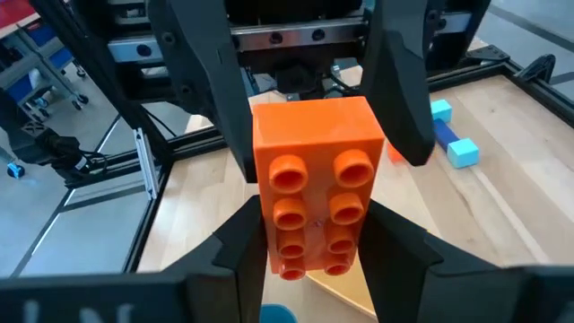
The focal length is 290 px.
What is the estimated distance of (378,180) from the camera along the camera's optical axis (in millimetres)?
460

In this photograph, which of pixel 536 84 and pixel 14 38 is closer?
pixel 536 84

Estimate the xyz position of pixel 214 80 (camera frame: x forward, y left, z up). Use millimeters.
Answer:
(97, 24, 26)

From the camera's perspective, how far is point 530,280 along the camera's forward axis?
0.036 metres

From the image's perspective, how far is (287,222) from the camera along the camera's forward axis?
0.272 ft

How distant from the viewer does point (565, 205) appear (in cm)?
35.0

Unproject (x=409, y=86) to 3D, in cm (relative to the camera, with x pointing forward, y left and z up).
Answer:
(10.4, -4.4, 2.6)

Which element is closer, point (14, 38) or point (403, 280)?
point (403, 280)

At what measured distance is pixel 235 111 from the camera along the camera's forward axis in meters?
0.098

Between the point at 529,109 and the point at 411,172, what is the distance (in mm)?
231

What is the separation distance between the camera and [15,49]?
10.165ft

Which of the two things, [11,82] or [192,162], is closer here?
[192,162]

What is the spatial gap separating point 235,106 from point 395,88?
5.9cm

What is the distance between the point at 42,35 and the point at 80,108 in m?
0.874

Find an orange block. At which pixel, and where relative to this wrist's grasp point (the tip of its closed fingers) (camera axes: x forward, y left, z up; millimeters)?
[313,170], offset (-34, 3, 15)

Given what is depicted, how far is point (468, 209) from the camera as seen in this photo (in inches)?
15.07

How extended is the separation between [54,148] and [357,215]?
76.7 cm

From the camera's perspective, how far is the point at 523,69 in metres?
0.500
